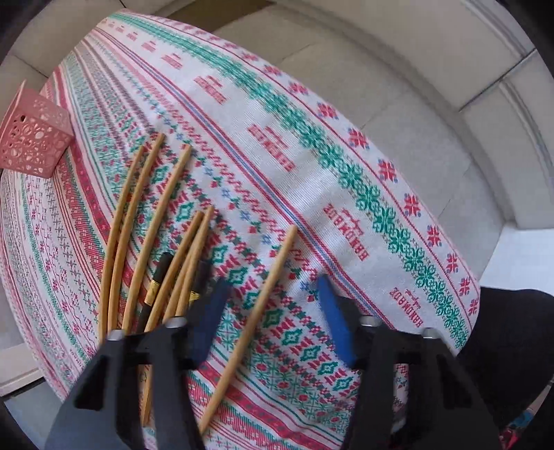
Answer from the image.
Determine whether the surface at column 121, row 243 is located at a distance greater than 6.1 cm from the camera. yes
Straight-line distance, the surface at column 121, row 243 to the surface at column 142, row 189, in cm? roughly 4.3 cm
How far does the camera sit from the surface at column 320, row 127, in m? roughly 0.125 m
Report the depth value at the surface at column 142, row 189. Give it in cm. roughly 13.1 cm
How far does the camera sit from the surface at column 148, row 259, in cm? roughly 13.0 cm
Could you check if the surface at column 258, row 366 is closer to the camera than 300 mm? yes
